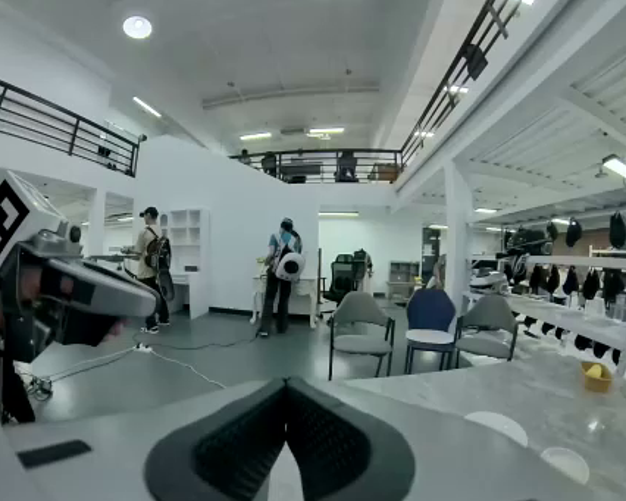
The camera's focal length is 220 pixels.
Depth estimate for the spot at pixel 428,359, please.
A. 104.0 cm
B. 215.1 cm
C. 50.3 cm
B.
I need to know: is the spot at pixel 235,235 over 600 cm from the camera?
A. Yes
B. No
B.
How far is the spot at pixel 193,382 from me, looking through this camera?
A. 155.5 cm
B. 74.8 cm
A.
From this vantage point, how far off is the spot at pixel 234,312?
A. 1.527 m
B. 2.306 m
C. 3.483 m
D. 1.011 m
C.
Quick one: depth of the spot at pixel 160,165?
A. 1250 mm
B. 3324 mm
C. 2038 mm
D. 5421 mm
B.
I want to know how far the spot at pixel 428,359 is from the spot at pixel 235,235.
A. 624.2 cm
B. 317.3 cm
B.
